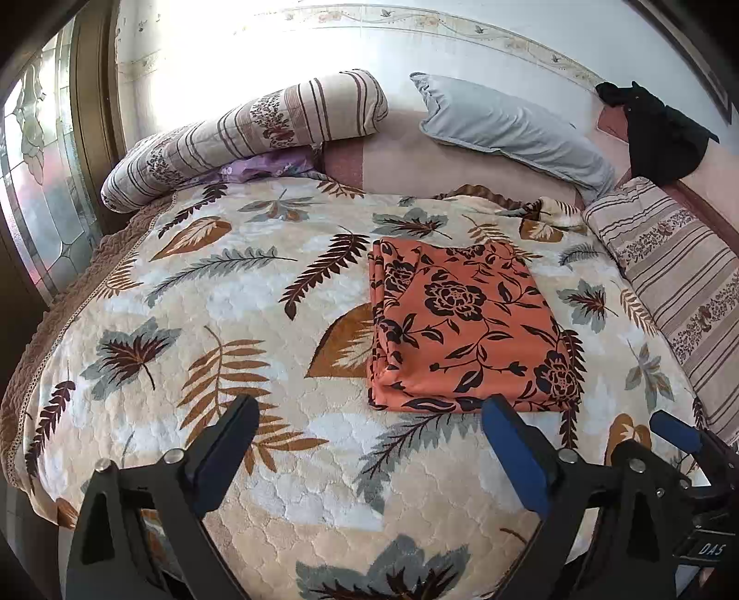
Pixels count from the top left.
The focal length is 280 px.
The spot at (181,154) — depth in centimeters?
43.0 cm
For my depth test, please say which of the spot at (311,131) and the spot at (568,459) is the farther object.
the spot at (311,131)
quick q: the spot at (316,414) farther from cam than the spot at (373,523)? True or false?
true
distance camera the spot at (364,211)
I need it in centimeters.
54.8 cm
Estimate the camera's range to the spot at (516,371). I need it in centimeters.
24.5 cm
